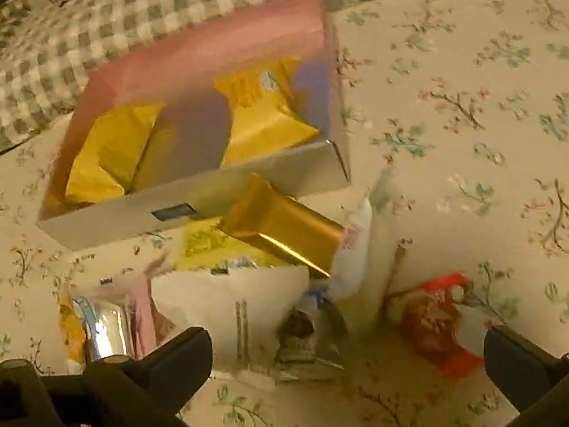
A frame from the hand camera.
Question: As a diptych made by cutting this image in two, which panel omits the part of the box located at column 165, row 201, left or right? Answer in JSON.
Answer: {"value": "right"}

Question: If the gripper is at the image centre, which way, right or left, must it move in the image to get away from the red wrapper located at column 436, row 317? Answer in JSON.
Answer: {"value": "left"}

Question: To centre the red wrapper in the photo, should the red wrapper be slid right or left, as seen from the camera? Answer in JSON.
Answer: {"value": "left"}

